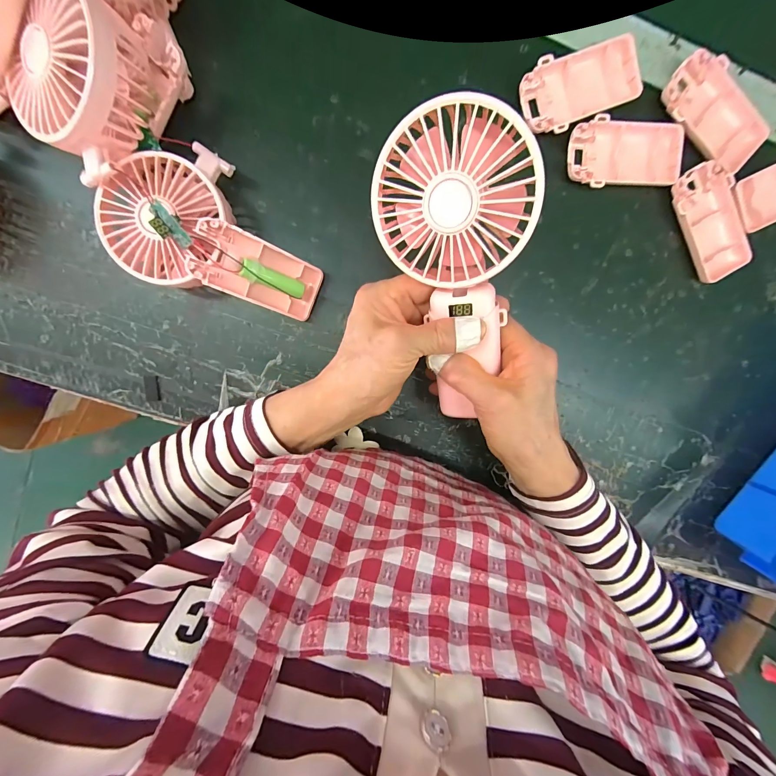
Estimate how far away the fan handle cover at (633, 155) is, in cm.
28.6
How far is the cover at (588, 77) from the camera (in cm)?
27.6
